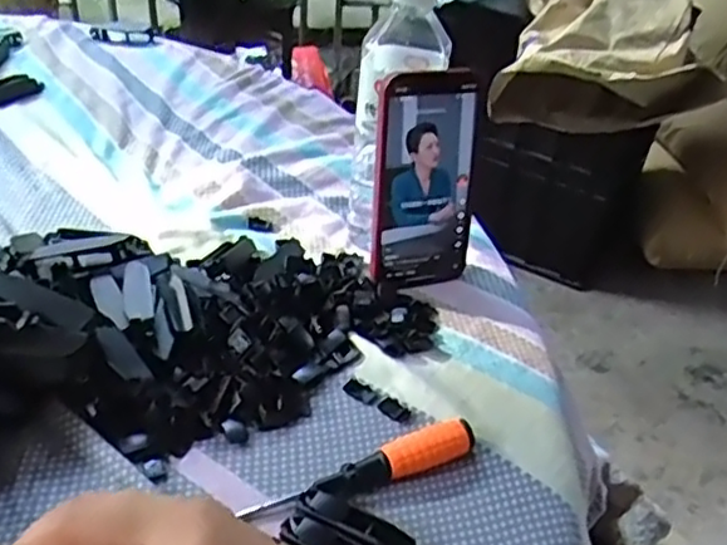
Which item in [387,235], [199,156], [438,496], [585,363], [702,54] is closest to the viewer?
[438,496]

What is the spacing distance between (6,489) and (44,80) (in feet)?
1.79

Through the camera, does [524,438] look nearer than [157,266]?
Yes

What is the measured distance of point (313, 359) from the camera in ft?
1.69

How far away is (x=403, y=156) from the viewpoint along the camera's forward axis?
0.54m

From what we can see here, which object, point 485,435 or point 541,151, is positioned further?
point 541,151

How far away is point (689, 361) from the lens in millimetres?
1817

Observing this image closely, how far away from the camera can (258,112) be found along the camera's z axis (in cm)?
79.5

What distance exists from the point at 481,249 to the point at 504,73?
94.9 cm

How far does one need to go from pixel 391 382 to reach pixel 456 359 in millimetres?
55

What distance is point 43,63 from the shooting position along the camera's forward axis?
87.0 centimetres

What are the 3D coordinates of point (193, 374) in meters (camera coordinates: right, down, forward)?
(-0.105, 0.064, 0.479)

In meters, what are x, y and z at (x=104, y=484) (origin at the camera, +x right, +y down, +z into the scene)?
(-0.140, 0.115, 0.419)

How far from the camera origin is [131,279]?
510 millimetres

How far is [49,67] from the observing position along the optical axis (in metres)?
0.86

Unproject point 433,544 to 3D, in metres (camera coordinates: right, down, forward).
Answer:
(0.038, 0.145, 0.408)

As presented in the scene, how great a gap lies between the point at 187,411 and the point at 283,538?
10.6 centimetres

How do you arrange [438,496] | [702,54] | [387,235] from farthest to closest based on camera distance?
[702,54], [387,235], [438,496]

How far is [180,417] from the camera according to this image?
1.492 ft

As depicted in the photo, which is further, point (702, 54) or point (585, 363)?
point (702, 54)

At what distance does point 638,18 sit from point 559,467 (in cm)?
149.6

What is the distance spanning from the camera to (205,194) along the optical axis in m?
0.67

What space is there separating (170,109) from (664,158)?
5.997ft
